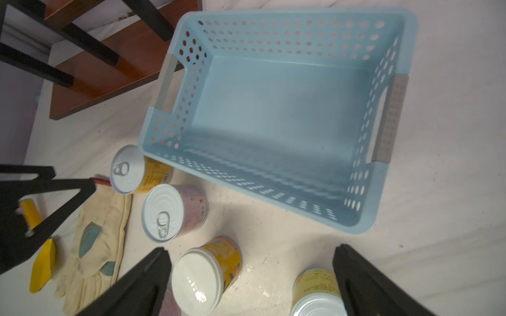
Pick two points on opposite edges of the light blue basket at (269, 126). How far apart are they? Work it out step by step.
Real size ≈ 30.4 cm
Opposite edges: (161, 69), (397, 126)
Size in the image = sqrt((397 - 161)^2 + (126 - 69)^2) = 243 px
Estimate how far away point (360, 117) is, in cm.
24.7
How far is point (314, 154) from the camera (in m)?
0.26
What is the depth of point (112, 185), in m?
0.29
